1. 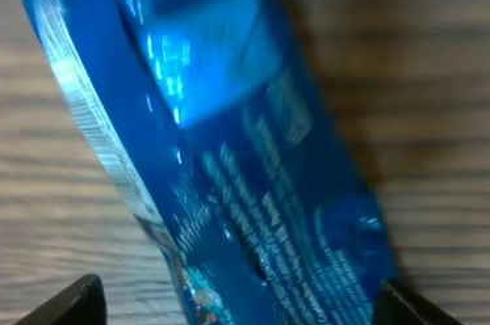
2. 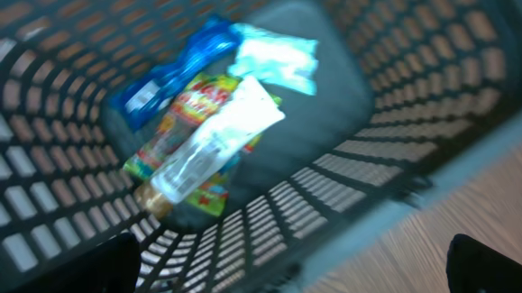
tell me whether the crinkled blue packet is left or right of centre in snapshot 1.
left
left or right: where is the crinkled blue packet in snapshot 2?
left
